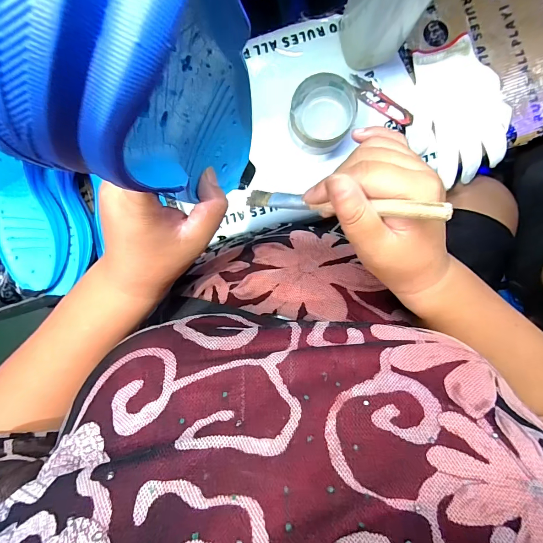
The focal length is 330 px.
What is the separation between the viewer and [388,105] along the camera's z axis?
456 mm

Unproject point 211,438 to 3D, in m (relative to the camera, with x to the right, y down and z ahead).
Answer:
(-0.028, 0.079, 0.156)

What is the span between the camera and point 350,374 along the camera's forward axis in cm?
19.0

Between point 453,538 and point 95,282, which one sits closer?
point 453,538

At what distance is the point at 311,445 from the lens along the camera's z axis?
167mm

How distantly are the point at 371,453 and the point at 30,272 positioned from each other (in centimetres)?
45.7

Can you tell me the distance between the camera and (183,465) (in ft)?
0.48

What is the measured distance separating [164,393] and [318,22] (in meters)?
0.50

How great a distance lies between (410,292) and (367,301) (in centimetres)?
4.6

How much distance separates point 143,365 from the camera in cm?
19.0

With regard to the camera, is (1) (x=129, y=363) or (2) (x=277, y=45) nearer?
(1) (x=129, y=363)

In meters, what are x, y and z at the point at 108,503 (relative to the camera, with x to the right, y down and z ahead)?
(-0.067, 0.095, 0.136)

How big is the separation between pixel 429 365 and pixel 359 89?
0.40m

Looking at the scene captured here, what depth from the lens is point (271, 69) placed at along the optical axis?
453 millimetres

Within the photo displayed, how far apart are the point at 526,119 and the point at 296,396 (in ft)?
1.73

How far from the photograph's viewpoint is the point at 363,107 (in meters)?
0.44

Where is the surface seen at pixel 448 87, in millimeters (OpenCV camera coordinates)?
(237, -246, 443)

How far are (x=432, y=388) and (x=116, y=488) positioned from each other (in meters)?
0.16

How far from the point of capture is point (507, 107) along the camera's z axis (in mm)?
446

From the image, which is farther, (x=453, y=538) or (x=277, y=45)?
(x=277, y=45)

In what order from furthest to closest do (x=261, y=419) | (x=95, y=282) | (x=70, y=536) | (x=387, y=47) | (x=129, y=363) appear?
(x=387, y=47) > (x=95, y=282) > (x=129, y=363) > (x=261, y=419) > (x=70, y=536)

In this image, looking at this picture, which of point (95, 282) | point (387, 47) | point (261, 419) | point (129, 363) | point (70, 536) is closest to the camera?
point (70, 536)

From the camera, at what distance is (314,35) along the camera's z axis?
0.45 m
